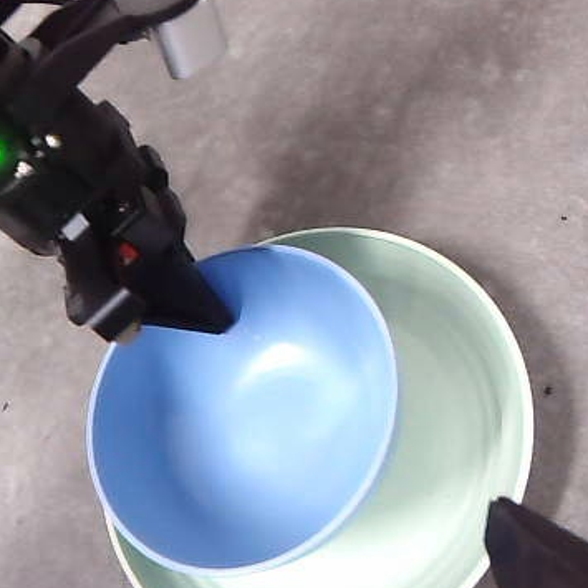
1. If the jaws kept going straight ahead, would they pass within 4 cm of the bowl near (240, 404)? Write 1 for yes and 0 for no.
0
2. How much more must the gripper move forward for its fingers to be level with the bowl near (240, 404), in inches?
approximately 8.7 in
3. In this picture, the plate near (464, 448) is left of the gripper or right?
right
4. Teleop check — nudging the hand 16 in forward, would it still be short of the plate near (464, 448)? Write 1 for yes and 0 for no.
0
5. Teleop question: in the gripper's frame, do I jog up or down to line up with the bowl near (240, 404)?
down
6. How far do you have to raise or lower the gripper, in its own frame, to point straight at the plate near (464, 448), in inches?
down 3.3 in
